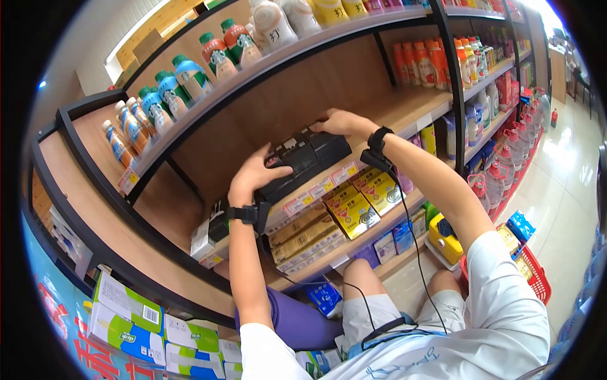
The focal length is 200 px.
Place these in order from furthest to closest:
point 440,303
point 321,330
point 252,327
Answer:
point 321,330 > point 440,303 > point 252,327

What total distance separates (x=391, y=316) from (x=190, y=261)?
27.76 inches

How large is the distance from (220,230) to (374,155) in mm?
452

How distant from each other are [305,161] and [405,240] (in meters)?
0.664

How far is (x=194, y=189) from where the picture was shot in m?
0.707

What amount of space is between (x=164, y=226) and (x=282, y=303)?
1.357 ft

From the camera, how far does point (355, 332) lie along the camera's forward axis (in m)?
0.539

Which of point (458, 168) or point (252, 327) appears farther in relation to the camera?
point (458, 168)

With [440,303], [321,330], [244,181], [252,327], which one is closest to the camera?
[252,327]

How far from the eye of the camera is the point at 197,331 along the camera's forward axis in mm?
381

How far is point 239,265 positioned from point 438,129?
0.925 m

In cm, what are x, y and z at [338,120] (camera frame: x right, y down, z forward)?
(4.7, -15.5, 41.4)

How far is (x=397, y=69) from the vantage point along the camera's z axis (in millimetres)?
719

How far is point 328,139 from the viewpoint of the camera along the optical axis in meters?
0.488

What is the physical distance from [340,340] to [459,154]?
0.915 m

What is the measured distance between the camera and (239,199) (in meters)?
0.358

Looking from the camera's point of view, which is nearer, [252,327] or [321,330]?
[252,327]

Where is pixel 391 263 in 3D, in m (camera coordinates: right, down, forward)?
(0.382, 0.375, 0.900)

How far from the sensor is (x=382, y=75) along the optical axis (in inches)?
28.87

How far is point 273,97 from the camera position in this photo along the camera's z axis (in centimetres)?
67.1

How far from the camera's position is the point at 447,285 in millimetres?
611

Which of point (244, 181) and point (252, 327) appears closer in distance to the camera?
point (252, 327)

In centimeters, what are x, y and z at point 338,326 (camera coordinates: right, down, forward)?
(9.7, 62.7, 73.4)
